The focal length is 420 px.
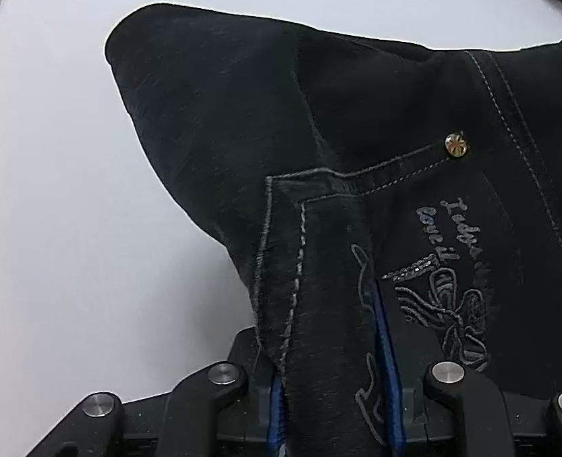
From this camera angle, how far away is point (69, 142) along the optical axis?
12.12 inches

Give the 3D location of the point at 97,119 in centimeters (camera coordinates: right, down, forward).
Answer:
(-15.8, -8.7, 32.1)

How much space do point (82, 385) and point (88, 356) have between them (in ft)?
0.059

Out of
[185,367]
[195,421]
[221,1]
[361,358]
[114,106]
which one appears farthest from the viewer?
[221,1]

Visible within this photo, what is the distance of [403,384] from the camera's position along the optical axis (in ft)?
0.247

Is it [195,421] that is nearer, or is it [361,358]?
[195,421]

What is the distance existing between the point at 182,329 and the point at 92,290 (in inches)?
2.55

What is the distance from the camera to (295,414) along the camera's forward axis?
0.261 ft

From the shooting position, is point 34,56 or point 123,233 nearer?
point 123,233

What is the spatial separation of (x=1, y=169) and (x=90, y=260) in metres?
0.135

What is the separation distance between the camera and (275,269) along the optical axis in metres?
0.093

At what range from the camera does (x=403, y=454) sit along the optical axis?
2.55 inches

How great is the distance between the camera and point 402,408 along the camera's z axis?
7.0cm

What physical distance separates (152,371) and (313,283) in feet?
0.534

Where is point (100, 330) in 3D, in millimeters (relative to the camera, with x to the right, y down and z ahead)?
(-108, 61, 227)

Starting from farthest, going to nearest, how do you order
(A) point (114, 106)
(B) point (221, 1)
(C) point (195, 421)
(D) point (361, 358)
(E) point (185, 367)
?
(B) point (221, 1) > (A) point (114, 106) > (E) point (185, 367) > (D) point (361, 358) > (C) point (195, 421)

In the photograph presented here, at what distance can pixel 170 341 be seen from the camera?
22.6 cm

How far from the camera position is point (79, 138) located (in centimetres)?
31.0

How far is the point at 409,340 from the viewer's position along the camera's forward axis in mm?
86

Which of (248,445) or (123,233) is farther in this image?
(123,233)

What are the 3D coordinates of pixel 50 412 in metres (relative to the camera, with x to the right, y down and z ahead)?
(-0.135, 0.107, 0.198)

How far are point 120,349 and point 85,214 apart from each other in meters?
0.101

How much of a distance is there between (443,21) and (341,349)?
48.1 cm
